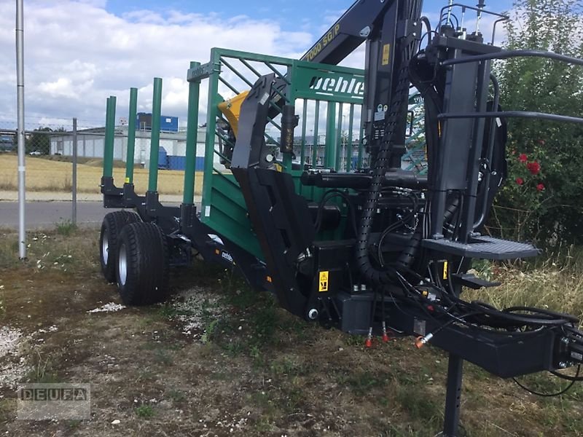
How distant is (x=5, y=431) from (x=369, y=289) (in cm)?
250

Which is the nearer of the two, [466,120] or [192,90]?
[466,120]

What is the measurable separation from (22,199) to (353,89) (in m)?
5.49

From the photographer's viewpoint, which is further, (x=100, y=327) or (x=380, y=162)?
(x=100, y=327)

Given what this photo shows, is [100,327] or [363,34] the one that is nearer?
[363,34]

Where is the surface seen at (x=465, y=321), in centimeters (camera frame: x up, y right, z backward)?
(-59, 100, -305)

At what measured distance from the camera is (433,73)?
3.33m

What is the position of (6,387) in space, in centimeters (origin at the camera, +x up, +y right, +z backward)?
(-125, -211, -393)

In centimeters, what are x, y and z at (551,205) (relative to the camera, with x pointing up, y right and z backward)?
(17, 350, -718)

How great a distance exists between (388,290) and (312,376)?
3.92 feet

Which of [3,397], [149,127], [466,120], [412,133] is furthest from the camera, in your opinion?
[149,127]

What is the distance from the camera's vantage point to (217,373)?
430 centimetres

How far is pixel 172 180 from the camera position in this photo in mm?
12477

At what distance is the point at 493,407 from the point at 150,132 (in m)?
4.75

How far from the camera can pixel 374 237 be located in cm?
375

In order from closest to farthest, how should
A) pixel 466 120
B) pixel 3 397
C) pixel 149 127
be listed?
pixel 466 120 → pixel 3 397 → pixel 149 127

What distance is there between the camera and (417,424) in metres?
3.56

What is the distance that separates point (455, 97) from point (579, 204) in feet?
16.7

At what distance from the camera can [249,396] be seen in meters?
3.91

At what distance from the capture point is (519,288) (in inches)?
227

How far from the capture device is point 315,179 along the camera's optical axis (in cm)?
410

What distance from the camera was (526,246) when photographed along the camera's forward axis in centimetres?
310

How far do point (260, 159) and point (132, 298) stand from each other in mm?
2975
